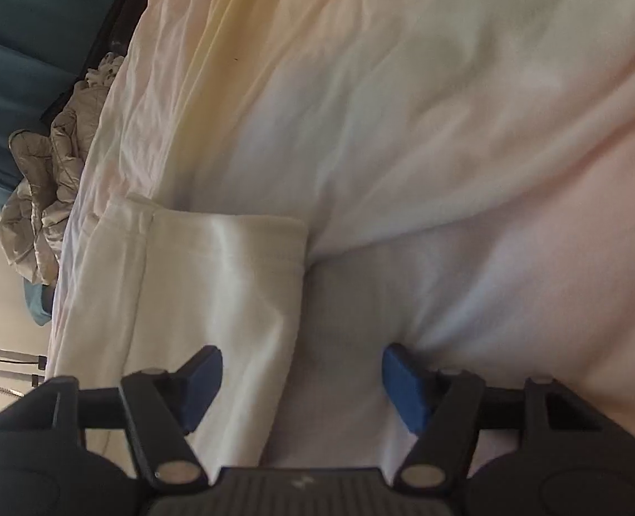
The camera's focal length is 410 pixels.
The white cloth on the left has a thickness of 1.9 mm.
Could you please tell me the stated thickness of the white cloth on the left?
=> 1.9 mm
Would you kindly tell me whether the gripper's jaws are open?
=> Yes, they are open.
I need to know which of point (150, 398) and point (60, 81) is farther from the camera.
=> point (60, 81)
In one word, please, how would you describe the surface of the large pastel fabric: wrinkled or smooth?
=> Wrinkled
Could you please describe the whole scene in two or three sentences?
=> A two-fingered gripper with blue pads hovers over a soft, rumpled fabric surface in pale pastel colours. A piece of white cloth with a seam lies on the left, partly behind one of the gripper's fingers. In the upper left there is a puffy beige item, with something dark teal behind it.
